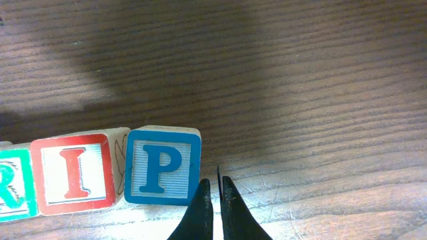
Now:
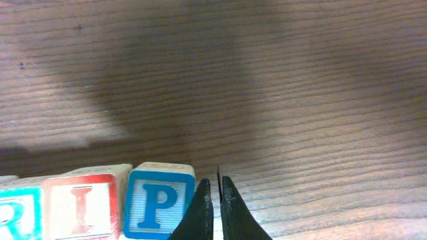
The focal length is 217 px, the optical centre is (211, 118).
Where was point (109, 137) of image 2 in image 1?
[104, 98]
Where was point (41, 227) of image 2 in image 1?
[33, 190]
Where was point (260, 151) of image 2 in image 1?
[270, 111]
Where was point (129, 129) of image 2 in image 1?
[125, 89]
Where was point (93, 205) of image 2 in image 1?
[87, 167]
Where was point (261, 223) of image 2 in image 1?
[271, 188]
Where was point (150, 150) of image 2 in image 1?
[149, 112]
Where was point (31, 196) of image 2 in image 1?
[19, 158]
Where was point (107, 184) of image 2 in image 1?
[99, 145]
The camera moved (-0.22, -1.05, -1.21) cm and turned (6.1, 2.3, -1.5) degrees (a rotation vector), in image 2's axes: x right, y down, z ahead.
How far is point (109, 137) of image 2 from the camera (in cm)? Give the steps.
Match in image 1: (104, 98)
Lens distortion: small
Without the rotation = (104, 98) rotated by (-6.1, -2.3, 1.5) degrees = (94, 118)
Disparity in y = 118 - 137 = -19 px
Pixels from centre = 118 - 118 = 0 px
Depth = (focal length × move down - pixels from centre × move ahead) / disparity = (217 × (-1.05) - 0 × (-1.21)) / (-19) = (-227.85 - 0) / (-19) = -227.85 / (-19) = 12.0 cm
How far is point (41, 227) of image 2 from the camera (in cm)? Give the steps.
Match in image 1: (33, 190)
Lens distortion: small
Without the rotation = (33, 190) rotated by (-6.1, -2.3, 1.5) degrees = (8, 215)
Disparity in x = 8 - 41 = -33 px
Pixels from centre = 8 - 211 = -203 px
Depth = (focal length × move right - pixels from centre × move ahead) / disparity = (217 × (-0.22) - (-203) × (-1.21)) / (-33) = (-47.74 - 245.63) / (-33) = -293.37 / (-33) = 8.9 cm
